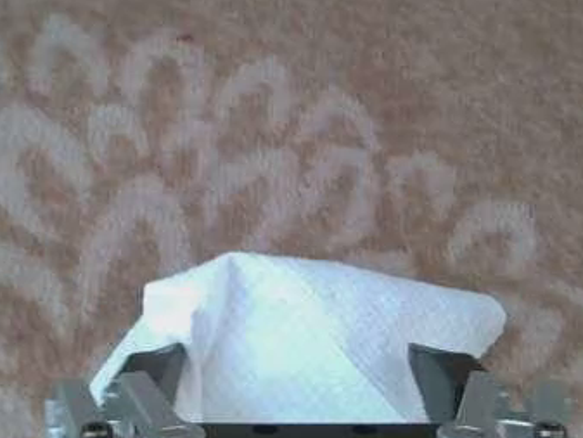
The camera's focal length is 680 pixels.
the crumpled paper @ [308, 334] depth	0.230 m.
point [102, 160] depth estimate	0.272 m.
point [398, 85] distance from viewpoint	0.349 m.
